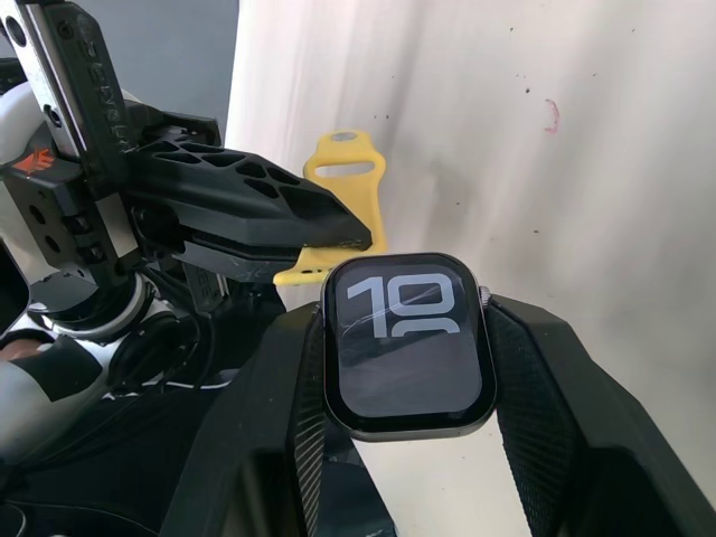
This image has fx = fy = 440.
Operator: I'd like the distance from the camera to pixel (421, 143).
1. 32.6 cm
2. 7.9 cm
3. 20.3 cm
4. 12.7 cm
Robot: 3. 20.3 cm
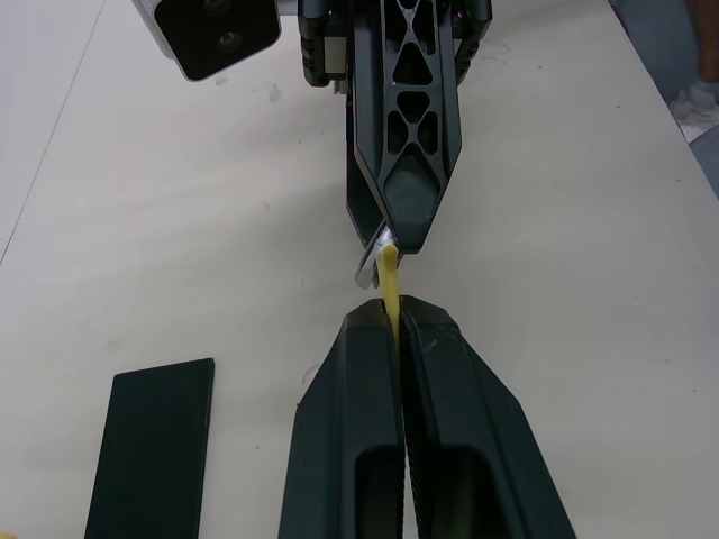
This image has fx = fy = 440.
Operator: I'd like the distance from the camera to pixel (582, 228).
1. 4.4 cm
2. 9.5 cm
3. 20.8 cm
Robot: 3. 20.8 cm
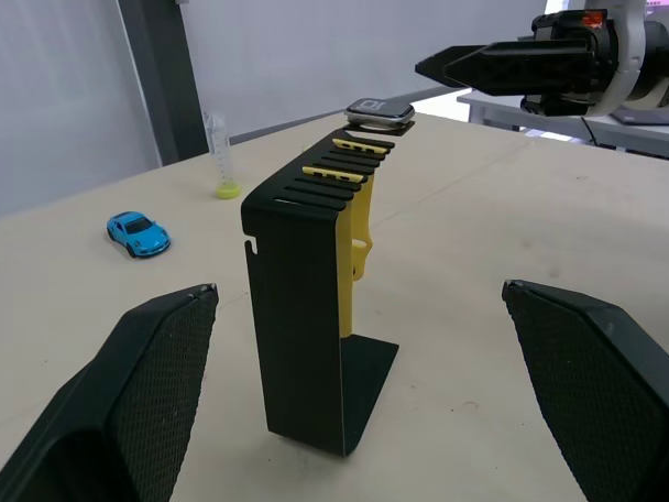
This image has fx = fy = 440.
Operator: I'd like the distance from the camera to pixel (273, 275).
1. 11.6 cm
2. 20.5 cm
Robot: 2. 20.5 cm
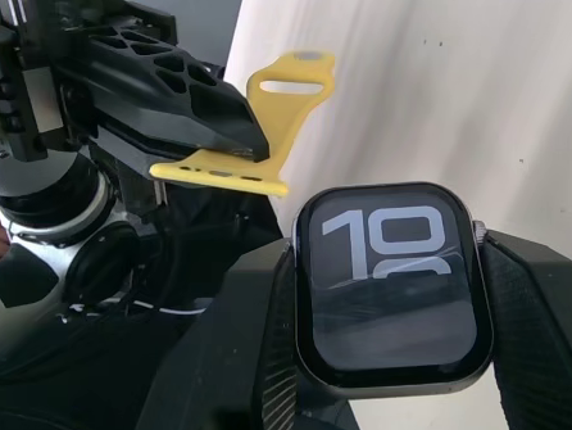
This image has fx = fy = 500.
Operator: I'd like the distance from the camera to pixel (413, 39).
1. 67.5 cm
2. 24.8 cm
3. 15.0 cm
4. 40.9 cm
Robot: 2. 24.8 cm
